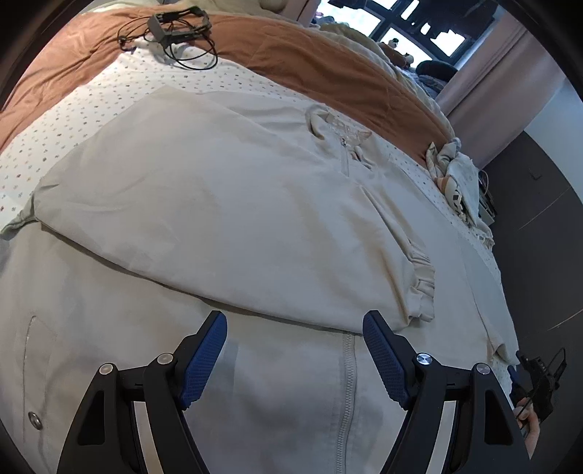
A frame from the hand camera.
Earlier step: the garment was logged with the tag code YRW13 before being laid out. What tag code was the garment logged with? YRW13
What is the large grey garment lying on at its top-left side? It is lying on a white cloth with small dark dots.
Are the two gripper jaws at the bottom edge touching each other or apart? The two jaws are apart.
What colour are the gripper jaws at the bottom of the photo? Dark grey or black
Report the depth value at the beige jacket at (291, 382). 5.6 inches
